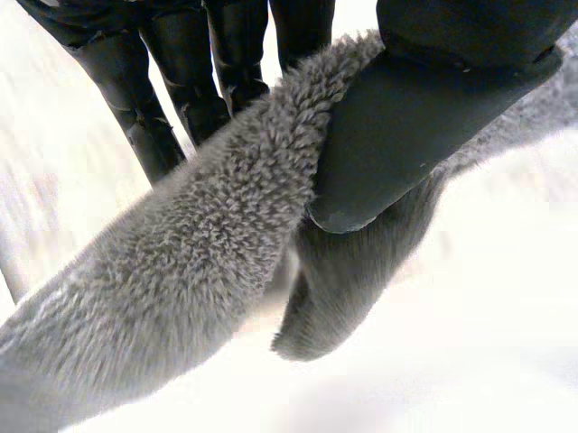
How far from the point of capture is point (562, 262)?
2.206ft

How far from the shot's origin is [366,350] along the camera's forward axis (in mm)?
570

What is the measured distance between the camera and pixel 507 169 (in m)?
0.709

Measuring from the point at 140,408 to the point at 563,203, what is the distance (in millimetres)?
903

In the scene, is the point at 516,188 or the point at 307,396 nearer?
the point at 307,396

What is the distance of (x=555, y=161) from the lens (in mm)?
722

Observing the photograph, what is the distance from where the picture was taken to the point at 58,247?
2.013 feet

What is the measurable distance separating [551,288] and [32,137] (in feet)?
3.023

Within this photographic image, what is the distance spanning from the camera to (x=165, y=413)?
0.552 metres

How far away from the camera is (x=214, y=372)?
648mm

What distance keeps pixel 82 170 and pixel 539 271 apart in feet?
2.803

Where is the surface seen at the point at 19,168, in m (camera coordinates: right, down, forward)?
(-0.461, -0.088, 0.599)

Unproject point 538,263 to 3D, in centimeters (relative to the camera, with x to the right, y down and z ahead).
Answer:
(49.6, 8.9, 70.0)

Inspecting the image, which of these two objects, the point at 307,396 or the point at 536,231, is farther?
the point at 536,231

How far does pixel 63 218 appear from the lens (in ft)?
2.011

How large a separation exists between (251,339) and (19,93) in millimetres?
585

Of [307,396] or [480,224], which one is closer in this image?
[307,396]

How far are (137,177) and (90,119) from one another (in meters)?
0.125

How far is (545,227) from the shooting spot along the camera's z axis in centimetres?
72.8

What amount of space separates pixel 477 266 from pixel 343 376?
15.02 inches

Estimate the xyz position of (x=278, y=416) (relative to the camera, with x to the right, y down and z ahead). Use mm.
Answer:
(-15, 267, 477)
